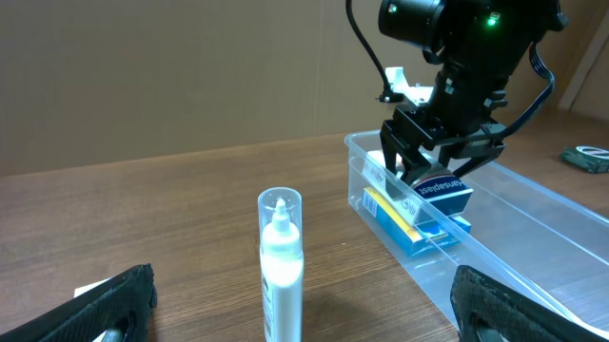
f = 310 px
Ignoring sideways offset, the small bottle is ahead of the fingertips along the gripper's axis by 7.8 centimetres.
In this image, the container at (536,242) sits on the gripper's right.
For the fingers to line up with the small bottle, the hand should shift 1.5 centimetres to the left.
